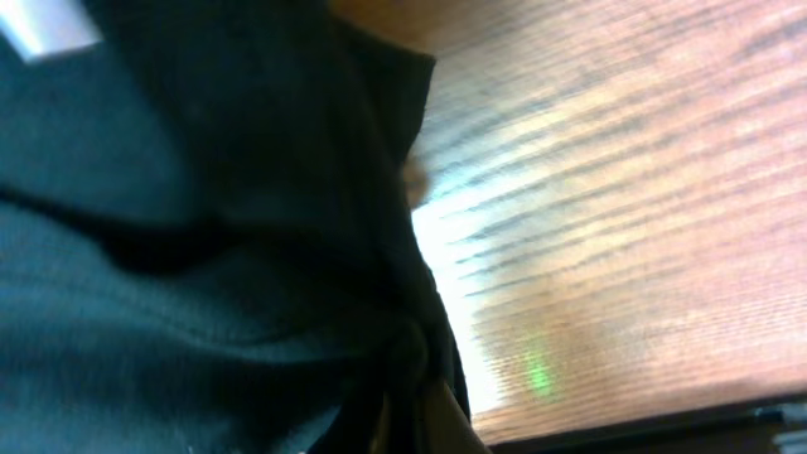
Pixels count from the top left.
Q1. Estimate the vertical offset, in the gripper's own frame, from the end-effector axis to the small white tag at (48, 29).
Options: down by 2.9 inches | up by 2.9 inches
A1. up by 2.9 inches

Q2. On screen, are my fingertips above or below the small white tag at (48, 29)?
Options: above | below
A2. below

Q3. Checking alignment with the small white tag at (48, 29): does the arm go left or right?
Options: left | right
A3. left

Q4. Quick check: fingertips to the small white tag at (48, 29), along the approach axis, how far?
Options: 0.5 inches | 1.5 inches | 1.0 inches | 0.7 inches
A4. 1.5 inches

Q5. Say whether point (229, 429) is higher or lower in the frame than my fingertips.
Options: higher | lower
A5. lower

